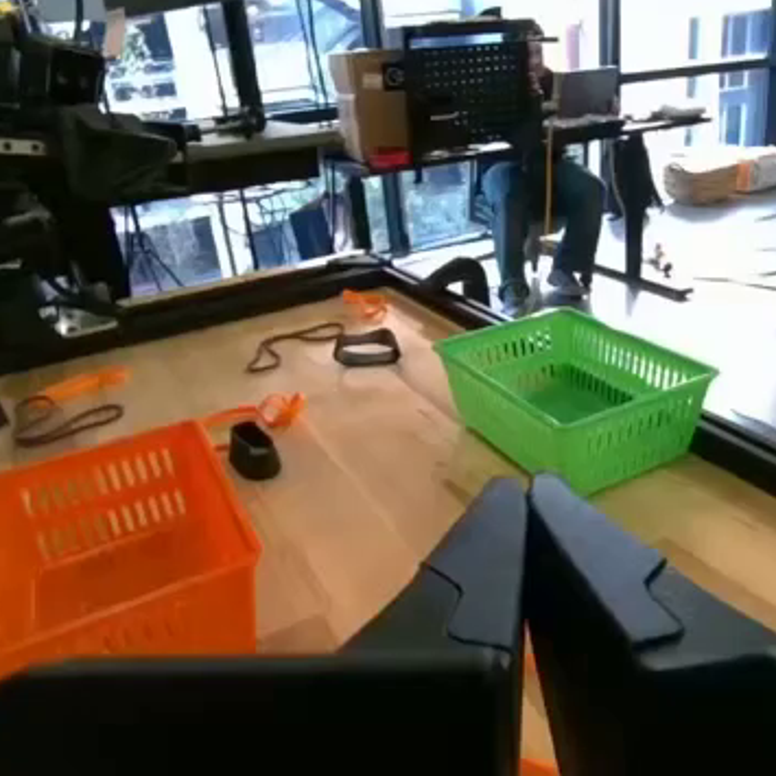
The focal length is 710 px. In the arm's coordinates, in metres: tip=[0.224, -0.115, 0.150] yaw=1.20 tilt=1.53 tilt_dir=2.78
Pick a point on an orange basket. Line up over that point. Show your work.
Orange basket: at (110, 543)
Where the gripper would land: below the picture
Offset right in the picture ≈ -0.213 m
Offset up in the picture ≈ 0.224 m
Picture right, in the arm's axes = (cos(yaw), sin(yaw)) = (cos(1.20), sin(1.20)) = (0.362, 0.932)
Picture up, in the arm's axes = (-sin(yaw), cos(yaw)) = (-0.932, 0.362)
Move = offset right * picture right + offset up * picture up = -0.213 * (0.362, 0.932) + 0.224 * (-0.932, 0.362) = (-0.286, -0.117) m
Goal = tip + move = (0.224, -0.115) + (-0.286, -0.117) = (-0.062, -0.232) m
Distance to move = sqrt((-0.286)^2 + (-0.117)^2) = 0.309 m
Lined up before the move (within 0.02 m)? 0.309 >= 0.02, so no
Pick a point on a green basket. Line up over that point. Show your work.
Green basket: at (575, 394)
Where the gripper would land: below the picture
Offset right in the picture ≈ 0.057 m
Offset up in the picture ≈ 0.366 m
Picture right, in the arm's axes = (cos(yaw), sin(yaw)) = (cos(1.20), sin(1.20)) = (0.362, 0.932)
Picture up, in the arm's axes = (-sin(yaw), cos(yaw)) = (-0.932, 0.362)
Move = offset right * picture right + offset up * picture up = 0.057 * (0.362, 0.932) + 0.366 * (-0.932, 0.362) = (-0.320, 0.186) m
Goal = tip + move = (0.224, -0.115) + (-0.320, 0.186) = (-0.096, 0.071) m
Distance to move = sqrt((-0.320)^2 + 0.186^2) = 0.370 m
Lined up before the move (within 0.02 m)? 0.370 >= 0.02, so no
